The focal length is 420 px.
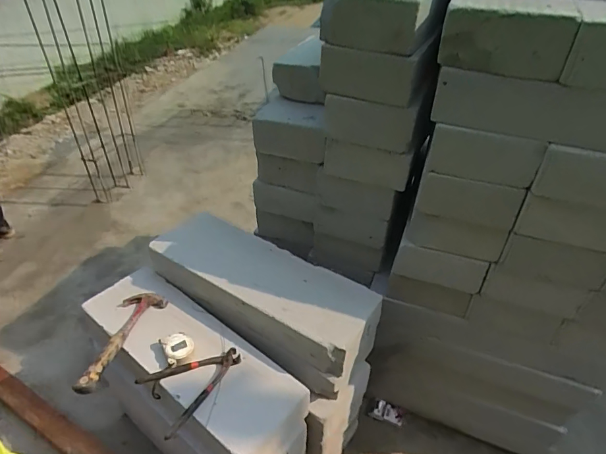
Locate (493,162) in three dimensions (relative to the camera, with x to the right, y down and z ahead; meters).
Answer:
(0.365, -0.125, 0.804)

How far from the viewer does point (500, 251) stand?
911 millimetres

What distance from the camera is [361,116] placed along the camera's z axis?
0.946 m

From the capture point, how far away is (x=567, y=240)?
842 mm

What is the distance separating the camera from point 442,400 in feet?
4.328

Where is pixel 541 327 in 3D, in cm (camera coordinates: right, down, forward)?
(56.5, 24.0, 99.4)

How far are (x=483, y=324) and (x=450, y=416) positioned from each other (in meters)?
0.463

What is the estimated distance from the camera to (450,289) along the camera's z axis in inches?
40.49

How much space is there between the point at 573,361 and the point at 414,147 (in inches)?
25.55

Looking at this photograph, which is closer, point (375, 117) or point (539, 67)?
point (539, 67)

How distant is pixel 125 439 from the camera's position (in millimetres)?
1375

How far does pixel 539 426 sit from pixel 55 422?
1.447 metres

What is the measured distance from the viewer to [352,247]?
1.192m

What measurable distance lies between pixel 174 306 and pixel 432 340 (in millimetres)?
715

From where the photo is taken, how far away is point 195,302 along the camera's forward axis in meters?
1.133

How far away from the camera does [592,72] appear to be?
2.184ft

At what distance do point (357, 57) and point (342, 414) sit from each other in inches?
32.74

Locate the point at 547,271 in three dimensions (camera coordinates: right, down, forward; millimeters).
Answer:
(524, 96, 901)

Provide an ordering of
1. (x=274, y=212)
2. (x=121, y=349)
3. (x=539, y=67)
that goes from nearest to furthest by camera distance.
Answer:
1. (x=539, y=67)
2. (x=121, y=349)
3. (x=274, y=212)

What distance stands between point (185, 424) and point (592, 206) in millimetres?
899

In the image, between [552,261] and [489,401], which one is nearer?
[552,261]

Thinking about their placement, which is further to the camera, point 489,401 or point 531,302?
point 489,401

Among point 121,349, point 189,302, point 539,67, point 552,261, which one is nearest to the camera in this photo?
point 539,67
